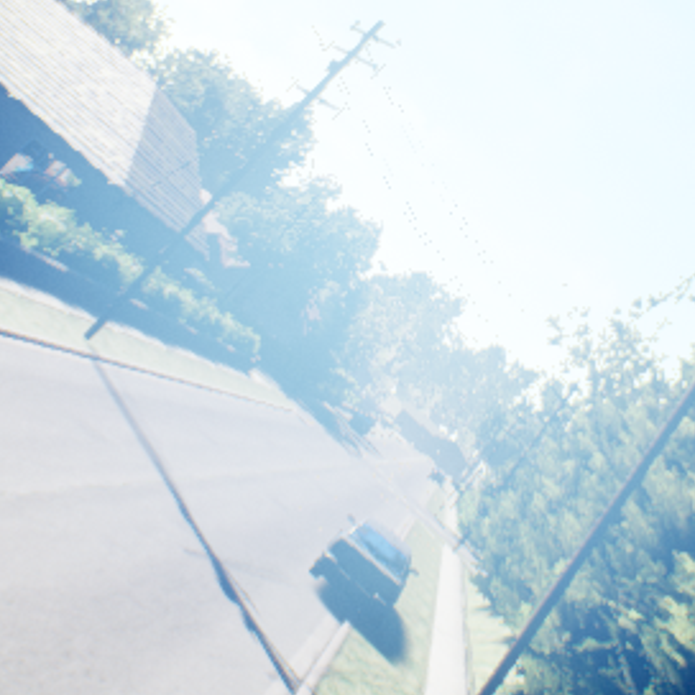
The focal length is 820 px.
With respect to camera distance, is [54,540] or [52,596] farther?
[54,540]

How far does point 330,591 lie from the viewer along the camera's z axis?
66.2 ft

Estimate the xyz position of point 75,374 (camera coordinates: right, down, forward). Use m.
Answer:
(-5.90, 0.33, 19.40)

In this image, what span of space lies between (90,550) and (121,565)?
0.55m

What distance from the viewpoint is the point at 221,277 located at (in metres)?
77.2

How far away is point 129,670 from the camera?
33.7 feet

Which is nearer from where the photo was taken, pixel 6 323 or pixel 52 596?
pixel 52 596

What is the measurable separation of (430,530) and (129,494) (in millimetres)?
34998

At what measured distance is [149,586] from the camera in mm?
12631

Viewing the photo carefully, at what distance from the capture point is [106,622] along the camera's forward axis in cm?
1080

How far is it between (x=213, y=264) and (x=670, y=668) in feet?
221

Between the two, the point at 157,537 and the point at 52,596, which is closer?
the point at 52,596

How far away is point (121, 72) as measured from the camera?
1380 inches

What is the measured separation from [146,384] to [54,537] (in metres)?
13.0

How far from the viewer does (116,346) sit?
2508cm

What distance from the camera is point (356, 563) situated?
1931cm

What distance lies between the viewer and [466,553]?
178 ft

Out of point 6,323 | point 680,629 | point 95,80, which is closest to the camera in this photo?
point 680,629

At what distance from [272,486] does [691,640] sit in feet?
48.6

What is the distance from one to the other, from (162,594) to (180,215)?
84.9 ft

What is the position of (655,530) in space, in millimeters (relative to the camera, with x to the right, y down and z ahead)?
(6736, 3753, 18421)

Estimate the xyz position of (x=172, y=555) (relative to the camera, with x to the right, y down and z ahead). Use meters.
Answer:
(-2.65, 3.03, 14.33)

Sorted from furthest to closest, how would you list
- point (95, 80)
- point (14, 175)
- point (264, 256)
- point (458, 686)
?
point (264, 256)
point (14, 175)
point (95, 80)
point (458, 686)
